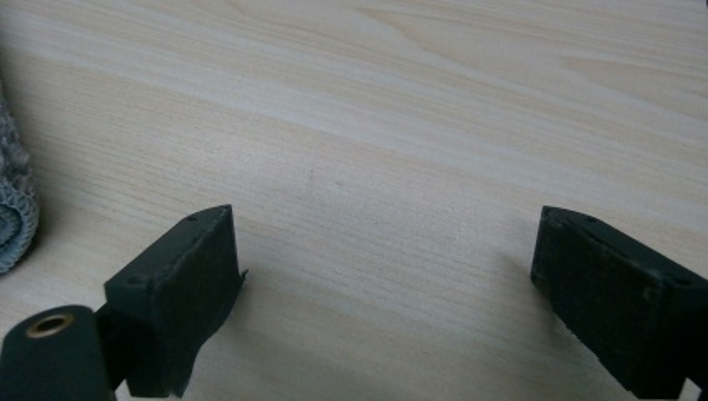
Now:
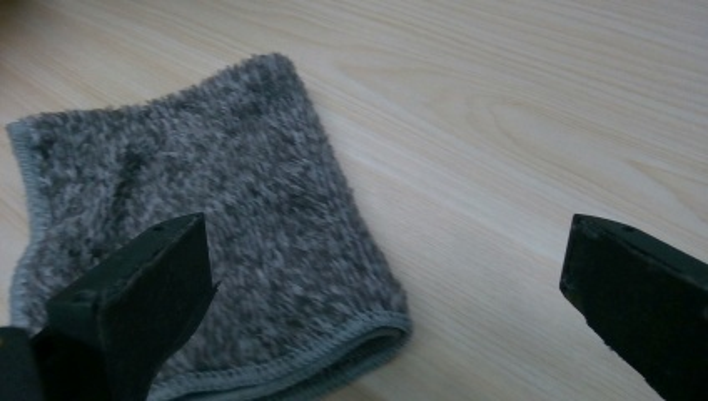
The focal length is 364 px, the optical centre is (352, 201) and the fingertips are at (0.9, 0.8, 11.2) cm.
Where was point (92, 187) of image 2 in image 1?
out of view
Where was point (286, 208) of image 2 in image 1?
out of view
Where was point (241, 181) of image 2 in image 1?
out of view
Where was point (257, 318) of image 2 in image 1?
out of view
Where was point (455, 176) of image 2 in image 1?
[162, 53]
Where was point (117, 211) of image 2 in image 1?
out of view
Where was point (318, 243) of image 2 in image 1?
out of view
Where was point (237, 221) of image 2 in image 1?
out of view
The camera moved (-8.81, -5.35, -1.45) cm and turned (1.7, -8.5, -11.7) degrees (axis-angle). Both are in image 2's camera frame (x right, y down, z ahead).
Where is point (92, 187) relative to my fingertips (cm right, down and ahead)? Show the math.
Match in image 1: out of view, so can't triangulate
Depth by eye ≈ 15.1 cm
Right of the camera = (x − centre x) × depth / focal length = (92 − 352) × 15.1 / 364 = -10.8 cm
Down from the camera = (y − centre y) × depth / focal length = (187 − 201) × 15.1 / 364 = -0.6 cm
Offset = (right, down, depth) − fingertips = (-10.8, -0.6, 15.1) − (0.9, 0.8, 11.2) = (-11.7, -1.4, 3.9) cm
If I closed now, would that point be between the fingertips? no
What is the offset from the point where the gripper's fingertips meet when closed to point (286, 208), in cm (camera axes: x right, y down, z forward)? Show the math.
Match in image 1: out of view, so can't triangulate
Depth by eye ≈ 15.1 cm
Right of the camera = (x − centre x) × depth / focal length = (286 − 352) × 15.1 / 364 = -2.7 cm
Down from the camera = (y − centre y) × depth / focal length = (208 − 201) × 15.1 / 364 = 0.3 cm
Offset = (right, down, depth) − fingertips = (-2.7, 0.3, 15.1) − (0.9, 0.8, 11.2) = (-3.6, -0.5, 3.9) cm
If I closed now, would that point be between the fingertips? no
